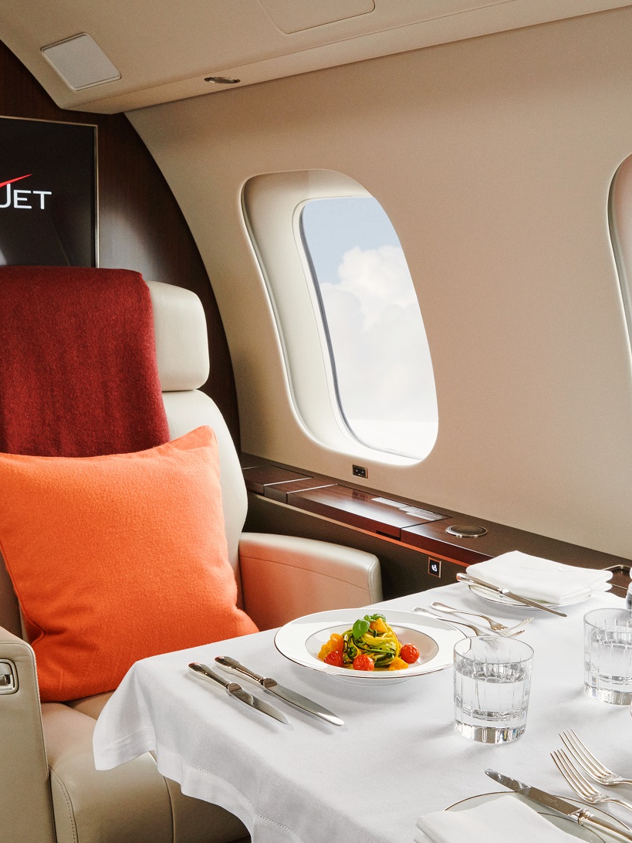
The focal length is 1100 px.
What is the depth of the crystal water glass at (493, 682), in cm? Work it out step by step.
Edges: (493, 637), (493, 743)
Actual span ≈ 11.6 cm
Apparent span = 743 - 637 = 106 px
Distance from the camera = focal length · actual span / apparent span = 1100 · 11.6 / 106 = 120.4 cm
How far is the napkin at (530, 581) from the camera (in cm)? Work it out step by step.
Edges: (471, 564), (599, 592)
Actual span ≈ 19.5 cm
Apparent span = √((599 - 471)² + (592 - 564)²) = 131 px
Distance from the camera = focal length · actual span / apparent span = 1100 · 19.5 / 131 = 163.7 cm
